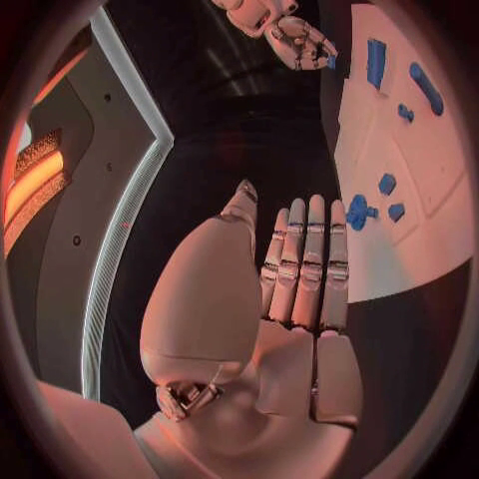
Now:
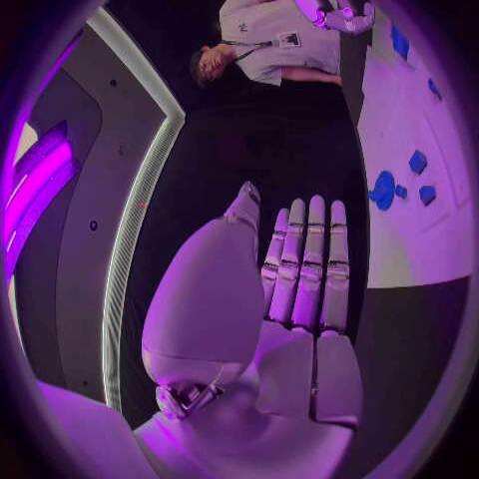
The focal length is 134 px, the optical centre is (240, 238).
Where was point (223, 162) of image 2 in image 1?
[207, 188]
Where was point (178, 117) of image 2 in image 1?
[166, 140]
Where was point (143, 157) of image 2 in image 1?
[130, 176]
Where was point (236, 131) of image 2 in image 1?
[221, 159]
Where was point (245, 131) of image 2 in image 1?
[230, 159]
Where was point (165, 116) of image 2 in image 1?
[154, 138]
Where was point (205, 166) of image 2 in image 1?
[190, 191]
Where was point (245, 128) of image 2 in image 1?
[230, 156]
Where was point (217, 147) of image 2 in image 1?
[202, 173]
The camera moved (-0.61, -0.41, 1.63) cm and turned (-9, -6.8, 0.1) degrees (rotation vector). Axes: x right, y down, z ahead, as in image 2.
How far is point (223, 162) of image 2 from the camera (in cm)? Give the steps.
In image 1: (207, 188)
Lens distortion: too large to triangulate
Depth ≈ 88.1 cm
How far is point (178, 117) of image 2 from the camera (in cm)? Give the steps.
In image 1: (166, 140)
Lens distortion: too large to triangulate
Depth ≈ 141.0 cm
